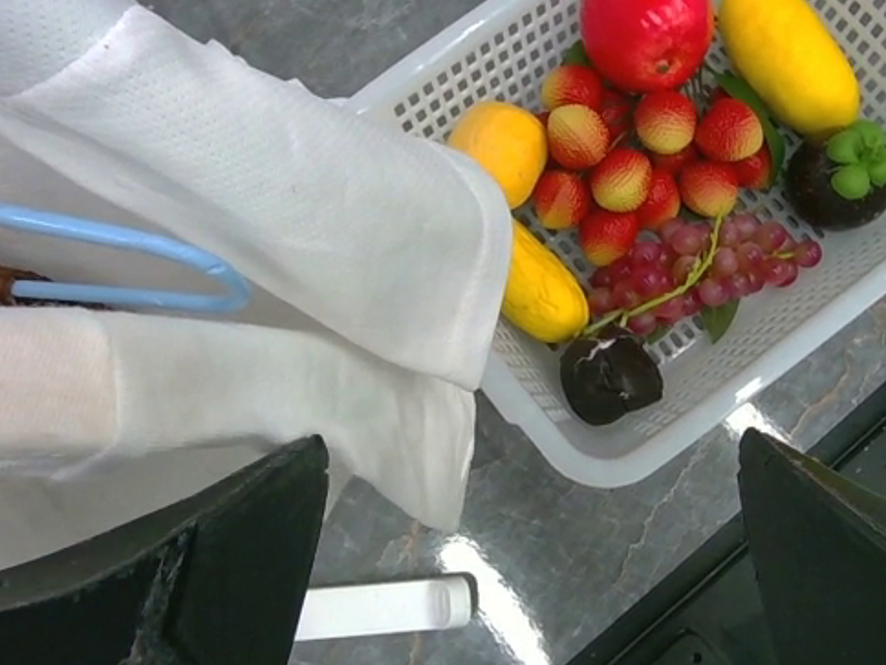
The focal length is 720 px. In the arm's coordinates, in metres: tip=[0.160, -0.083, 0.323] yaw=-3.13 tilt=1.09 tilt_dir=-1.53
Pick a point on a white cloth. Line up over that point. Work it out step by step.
White cloth: at (273, 231)
Going straight down, the gripper lands at: (557, 496)
Gap right in the image ≈ -0.054 m
Gap up in the image ≈ 0.047 m
Image right, in the arm's axes = (cos(yaw), sin(yaw)) = (cos(-3.13), sin(-3.13)) = (-1.000, -0.012)
Image up, in the arm's axes = (-sin(yaw), cos(yaw)) = (0.012, -1.000)
Move = gap right × image right + gap up × image up = -0.054 × (-1.000, -0.012) + 0.047 × (0.012, -1.000) = (0.055, -0.046) m
Goal = tip + move = (0.160, -0.083) + (0.055, -0.046) = (0.215, -0.129) m
Distance to move = √(0.055² + (-0.046)²) = 0.072 m
Already lined up (within 0.02 m)? 0.072 ≥ 0.02, so no
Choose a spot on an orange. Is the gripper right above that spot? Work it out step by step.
Orange: at (500, 147)
Going straight down, the gripper lands at: (557, 496)
Gap right in the image ≈ -0.030 m
Gap up in the image ≈ 0.199 m
Image right, in the arm's axes = (cos(yaw), sin(yaw)) = (cos(-3.13), sin(-3.13)) = (-1.000, -0.012)
Image up, in the arm's axes = (-sin(yaw), cos(yaw)) = (0.012, -1.000)
Move = gap right × image right + gap up × image up = -0.030 × (-1.000, -0.012) + 0.199 × (0.012, -1.000) = (0.032, -0.199) m
Goal = tip + move = (0.160, -0.083) + (0.032, -0.199) = (0.192, -0.282) m
Distance to move = √(0.032² + (-0.199)²) = 0.202 m
Lined up (within 0.02 m)? 0.202 ≥ 0.02, so no
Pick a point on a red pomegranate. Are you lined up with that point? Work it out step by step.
Red pomegranate: at (647, 15)
Going straight down, the gripper lands at: (557, 496)
Gap right in the image ≈ 0.055 m
Gap up in the image ≈ 0.261 m
Image right, in the arm's axes = (cos(yaw), sin(yaw)) = (cos(-3.13), sin(-3.13)) = (-1.000, -0.012)
Image up, in the arm's axes = (-sin(yaw), cos(yaw)) = (0.012, -1.000)
Move = gap right × image right + gap up × image up = 0.055 × (-1.000, -0.012) + 0.261 × (0.012, -1.000) = (-0.052, -0.262) m
Goal = tip + move = (0.160, -0.083) + (-0.052, -0.262) = (0.108, -0.345) m
Distance to move = √((-0.052)² + (-0.262)²) = 0.267 m
Lined up (within 0.02 m)? 0.267 ≥ 0.02, so no
